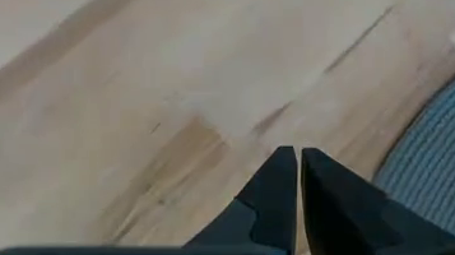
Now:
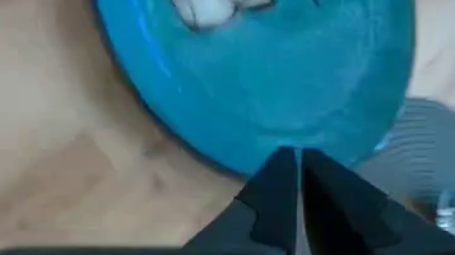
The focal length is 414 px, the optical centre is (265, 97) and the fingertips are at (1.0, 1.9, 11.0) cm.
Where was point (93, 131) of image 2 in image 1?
[205, 115]
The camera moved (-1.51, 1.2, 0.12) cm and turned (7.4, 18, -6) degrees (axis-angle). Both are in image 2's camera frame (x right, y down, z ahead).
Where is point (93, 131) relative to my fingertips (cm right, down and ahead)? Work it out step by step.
In image 1: (205, 115)
Lens distortion: small
With the camera's turn undone = (205, 115) rotated by (-7.4, -18, 6) degrees = (54, 160)
Parallax in x = 54 − 93 = -39 px
Pixels from centre = 54 − 265 = -211 px
Depth = (focal length × move right − pixels from centre × move ahead) ÷ parallax = (414 × (-1.51) − (-211) × 0.12) ÷ (-39) = (-625.14 − (-25.32)) ÷ (-39) = -599.82 ÷ (-39) = 15.4 cm
Right of the camera = (x − centre x) × depth ÷ focal length = (93 − 265) × 15.4 ÷ 414 = -6.4 cm
Down from the camera = (y − centre y) × depth ÷ focal length = (131 − 97) × 15.4 ÷ 414 = 1.3 cm
From the fingertips = (right, down, depth) − fingertips = (-6.4, 1.3, 15.4) − (1.0, 1.9, 11.0) = (-7.4, -0.6, 4.4) cm
Between the fingers? no
